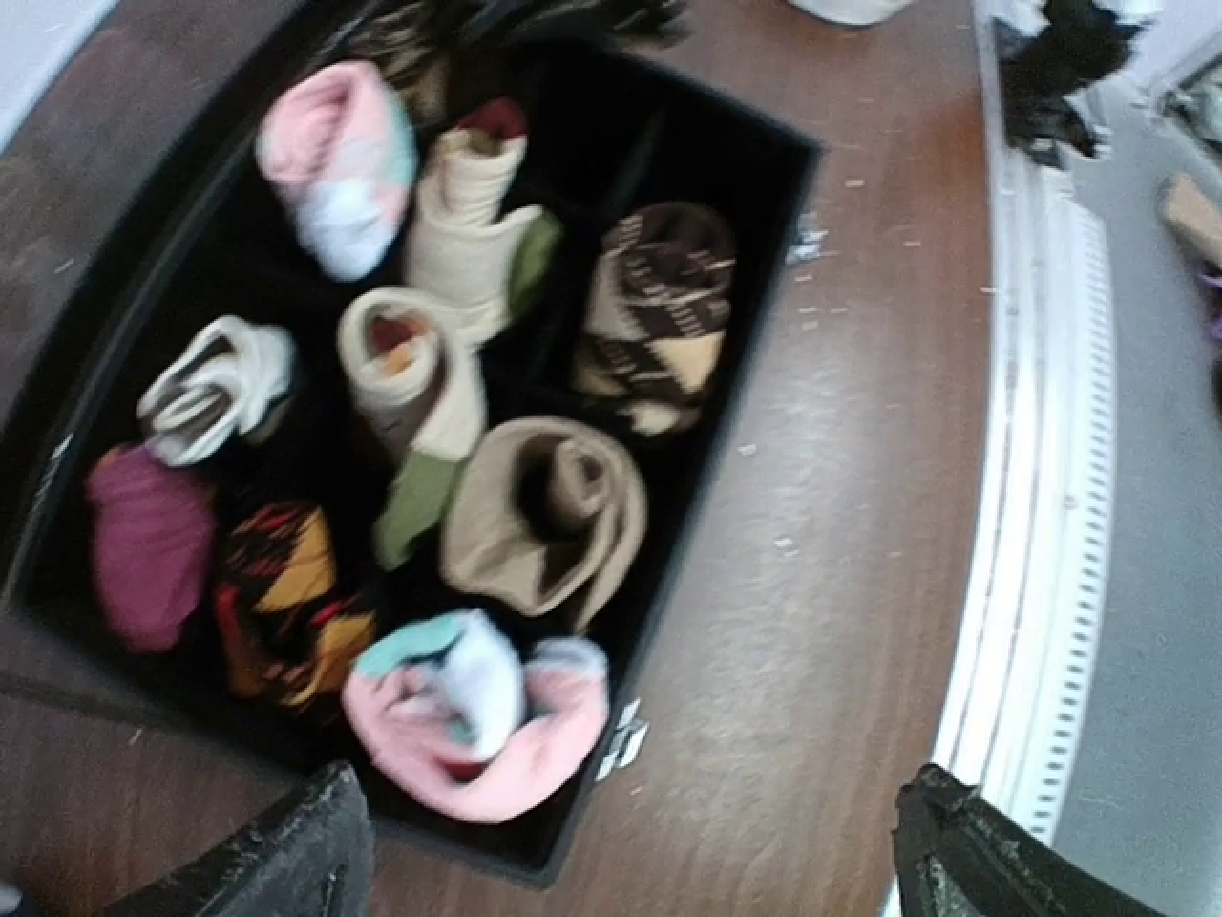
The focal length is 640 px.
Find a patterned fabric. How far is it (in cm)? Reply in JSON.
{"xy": [659, 306], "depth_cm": 23.8}
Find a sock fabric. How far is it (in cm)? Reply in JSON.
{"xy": [337, 144], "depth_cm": 18.8}
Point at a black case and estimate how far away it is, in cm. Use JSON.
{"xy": [625, 134], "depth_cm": 31.2}
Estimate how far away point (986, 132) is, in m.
0.423
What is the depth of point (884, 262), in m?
0.368
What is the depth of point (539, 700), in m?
0.208
